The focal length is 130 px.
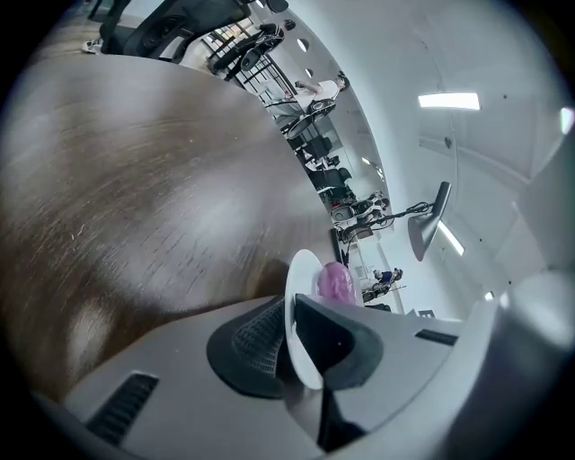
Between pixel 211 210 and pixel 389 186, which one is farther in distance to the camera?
pixel 389 186

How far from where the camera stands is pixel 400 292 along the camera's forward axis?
2994 mm

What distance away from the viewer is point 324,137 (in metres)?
2.609

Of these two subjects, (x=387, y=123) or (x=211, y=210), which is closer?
(x=211, y=210)

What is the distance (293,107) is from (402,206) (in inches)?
164.61

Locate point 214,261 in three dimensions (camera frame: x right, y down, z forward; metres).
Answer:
(-0.054, 0.023, 0.089)

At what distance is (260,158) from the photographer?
21.2 cm

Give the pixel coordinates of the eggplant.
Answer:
(336, 281)

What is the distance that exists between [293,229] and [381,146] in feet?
13.256

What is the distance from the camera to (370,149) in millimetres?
3738

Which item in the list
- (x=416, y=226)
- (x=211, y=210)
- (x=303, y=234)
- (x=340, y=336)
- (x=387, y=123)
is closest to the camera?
(x=340, y=336)

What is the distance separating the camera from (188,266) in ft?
0.235

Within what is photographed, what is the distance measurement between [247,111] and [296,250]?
0.310 metres

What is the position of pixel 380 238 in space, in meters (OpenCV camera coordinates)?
(3.200, 0.325, 4.260)

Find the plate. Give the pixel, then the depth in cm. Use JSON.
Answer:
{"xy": [290, 322], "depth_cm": 9.5}

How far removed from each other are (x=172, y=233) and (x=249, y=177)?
0.396 feet

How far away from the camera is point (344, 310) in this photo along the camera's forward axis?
0.074m

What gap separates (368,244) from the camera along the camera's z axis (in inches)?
172.78

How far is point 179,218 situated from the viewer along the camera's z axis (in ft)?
0.248
